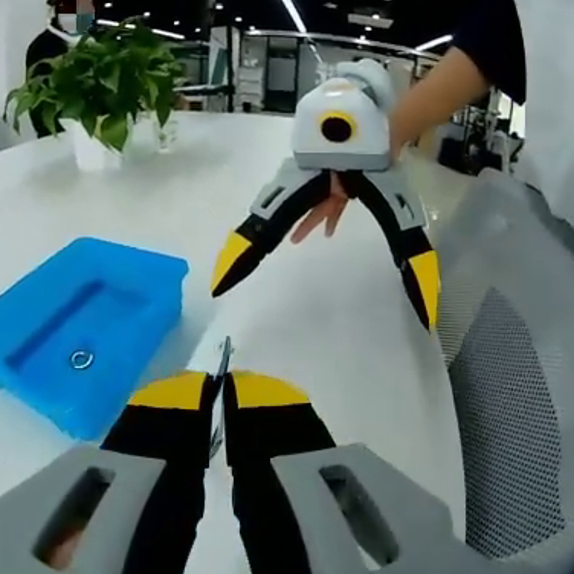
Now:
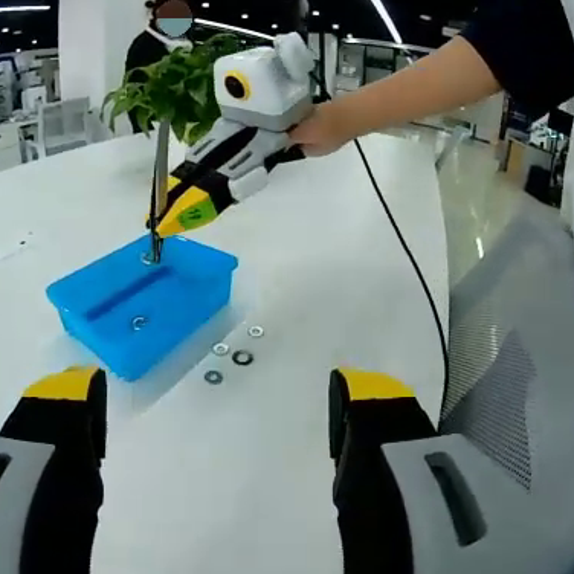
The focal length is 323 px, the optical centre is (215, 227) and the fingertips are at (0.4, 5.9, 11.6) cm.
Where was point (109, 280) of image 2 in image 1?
[31, 308]
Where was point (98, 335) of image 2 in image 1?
[31, 383]
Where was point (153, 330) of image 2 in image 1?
[101, 365]
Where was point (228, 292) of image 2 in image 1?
[179, 302]
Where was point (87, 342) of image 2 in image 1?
[21, 395]
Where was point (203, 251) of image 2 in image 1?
[141, 255]
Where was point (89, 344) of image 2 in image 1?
[23, 397]
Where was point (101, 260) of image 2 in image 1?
[19, 283]
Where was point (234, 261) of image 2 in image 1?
[182, 264]
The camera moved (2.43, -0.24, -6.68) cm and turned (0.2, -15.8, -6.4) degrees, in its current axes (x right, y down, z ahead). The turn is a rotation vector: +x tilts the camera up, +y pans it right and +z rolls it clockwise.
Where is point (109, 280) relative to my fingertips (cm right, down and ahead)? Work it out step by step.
Match in image 1: (31, 308)
Lens distortion: too large to triangulate
Depth ≈ 33.9 cm
Right of the camera ≈ -11.7 cm
Down from the camera ≈ 5.8 cm
From the fingertips = (right, down, depth) - fingertips = (-11.7, 5.8, 33.9) - (0.4, 5.9, 11.6) = (-12.1, -0.1, 22.3) cm
Would the fingertips close on that exact spot? no
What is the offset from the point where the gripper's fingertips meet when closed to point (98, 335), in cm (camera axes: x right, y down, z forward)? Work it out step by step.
Match in image 1: (31, 383)
Lens distortion: too large to triangulate
Depth ≈ 22.9 cm
Right of the camera ≈ -9.1 cm
Down from the camera ≈ 8.4 cm
From the fingertips = (right, down, depth) - fingertips = (-9.1, 8.4, 22.9) - (0.4, 5.9, 11.6) = (-9.5, 2.5, 11.3) cm
Would the fingertips close on that exact spot? no
